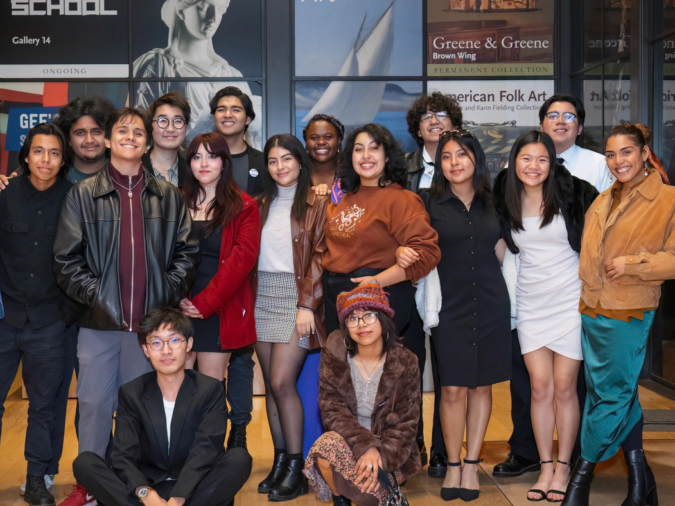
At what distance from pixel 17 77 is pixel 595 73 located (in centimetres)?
543

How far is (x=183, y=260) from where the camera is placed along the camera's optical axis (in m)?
3.84

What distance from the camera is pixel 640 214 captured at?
3.80m

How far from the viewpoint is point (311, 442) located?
4.33 m

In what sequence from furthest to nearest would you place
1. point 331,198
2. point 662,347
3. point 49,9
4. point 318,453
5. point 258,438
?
1. point 49,9
2. point 662,347
3. point 258,438
4. point 331,198
5. point 318,453

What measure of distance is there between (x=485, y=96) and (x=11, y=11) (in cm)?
466

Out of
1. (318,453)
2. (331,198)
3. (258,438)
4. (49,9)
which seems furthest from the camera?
(49,9)

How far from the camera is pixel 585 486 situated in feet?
12.8

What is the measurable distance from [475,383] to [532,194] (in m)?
0.90

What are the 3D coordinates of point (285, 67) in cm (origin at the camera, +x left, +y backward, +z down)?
(51, -838, -180)

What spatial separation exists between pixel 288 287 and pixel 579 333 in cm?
134

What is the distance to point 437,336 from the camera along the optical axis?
160 inches

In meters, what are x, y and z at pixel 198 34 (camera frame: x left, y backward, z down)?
(1.35, -8.35, -2.12)

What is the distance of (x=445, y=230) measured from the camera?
404 centimetres

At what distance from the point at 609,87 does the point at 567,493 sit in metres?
4.75

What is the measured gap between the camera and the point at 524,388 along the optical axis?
4500 mm

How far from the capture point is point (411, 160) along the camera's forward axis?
189 inches

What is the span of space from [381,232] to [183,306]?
3.18ft

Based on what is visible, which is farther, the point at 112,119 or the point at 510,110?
the point at 510,110

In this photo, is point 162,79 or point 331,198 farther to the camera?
point 162,79

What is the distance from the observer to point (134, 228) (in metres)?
3.77

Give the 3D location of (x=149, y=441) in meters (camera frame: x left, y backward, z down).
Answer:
(0.76, -3.45, 0.76)
